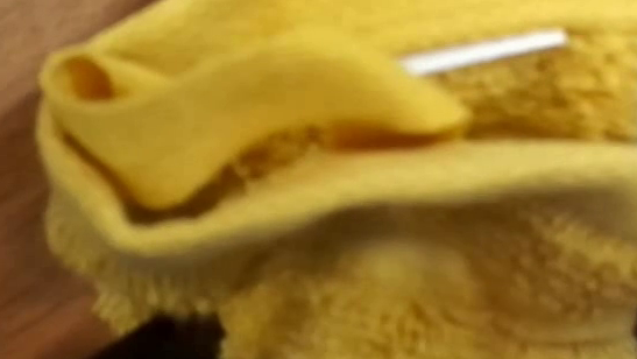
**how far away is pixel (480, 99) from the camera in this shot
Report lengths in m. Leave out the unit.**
0.125

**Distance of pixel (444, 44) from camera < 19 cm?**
yes

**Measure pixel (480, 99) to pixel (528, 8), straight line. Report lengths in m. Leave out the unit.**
0.014

